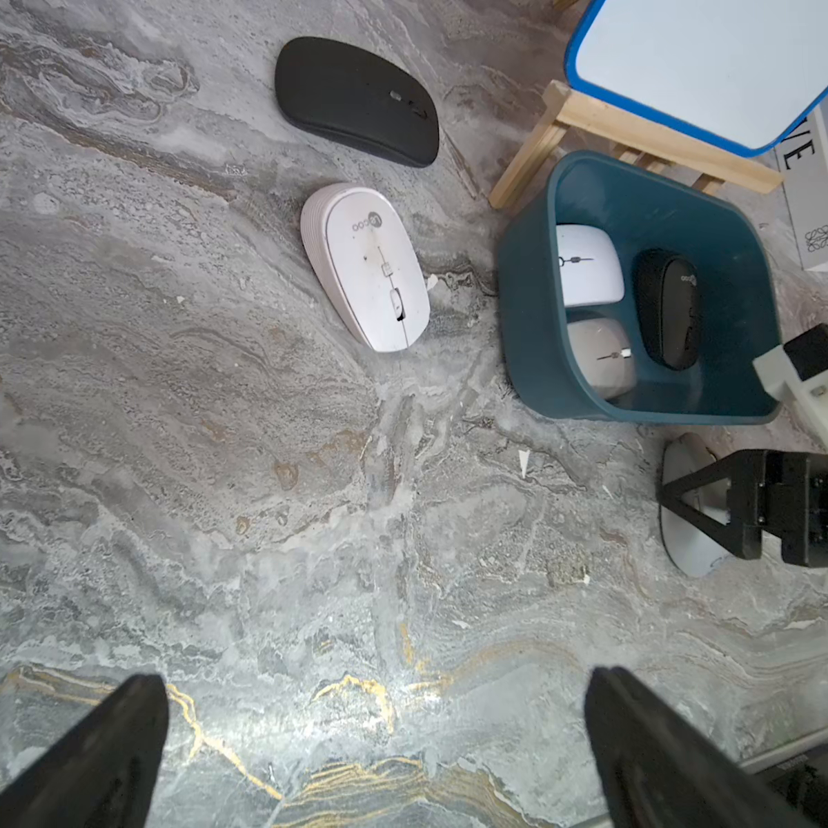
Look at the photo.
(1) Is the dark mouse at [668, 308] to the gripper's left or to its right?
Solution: In the photo, the dark mouse at [668, 308] is found to the right of the gripper.
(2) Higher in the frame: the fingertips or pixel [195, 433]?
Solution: Pixel [195, 433] is higher in the frame.
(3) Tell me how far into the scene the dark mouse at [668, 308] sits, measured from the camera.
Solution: From the lens, the dark mouse at [668, 308] is about 37.2 centimetres away.
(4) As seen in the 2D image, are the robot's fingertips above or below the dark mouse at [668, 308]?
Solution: The robot's fingertips appear below the dark mouse at [668, 308] in the 2D image.
